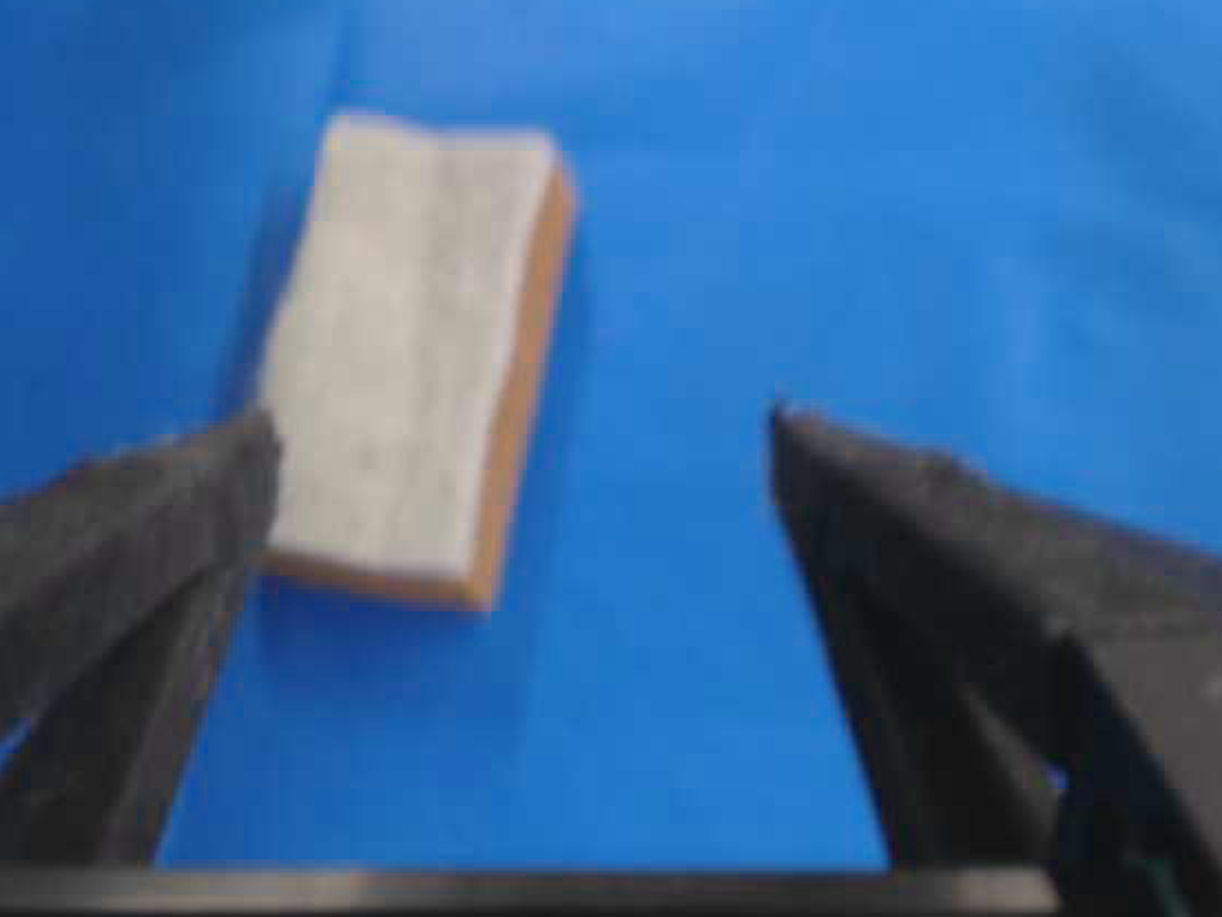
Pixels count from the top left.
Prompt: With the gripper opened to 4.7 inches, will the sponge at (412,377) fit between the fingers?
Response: yes

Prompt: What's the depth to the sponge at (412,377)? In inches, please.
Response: Depth: 11.3 inches.

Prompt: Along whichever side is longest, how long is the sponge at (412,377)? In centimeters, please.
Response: Roughly 10.3 centimeters at its longest.

